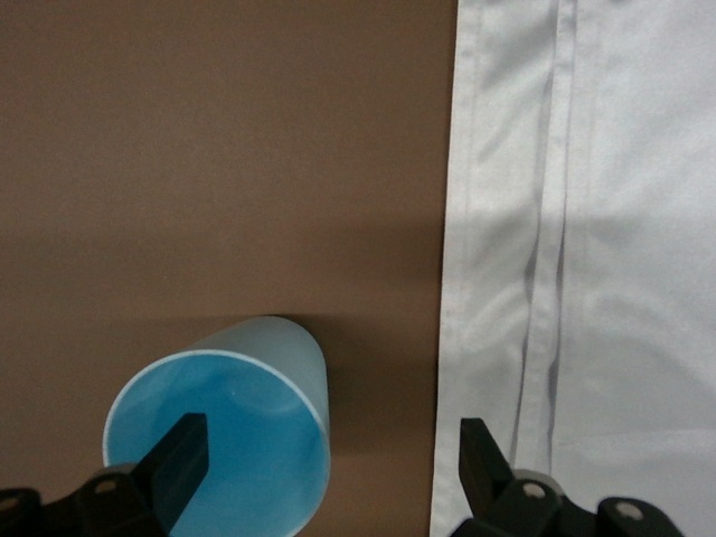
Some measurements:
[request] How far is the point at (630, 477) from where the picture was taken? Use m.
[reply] 0.227
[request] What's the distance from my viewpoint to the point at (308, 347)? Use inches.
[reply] 7.8
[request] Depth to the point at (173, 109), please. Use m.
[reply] 0.205
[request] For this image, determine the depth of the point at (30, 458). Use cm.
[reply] 23.5
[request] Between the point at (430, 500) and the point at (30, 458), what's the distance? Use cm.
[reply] 21.9
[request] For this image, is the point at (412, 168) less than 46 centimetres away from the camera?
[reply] Yes.
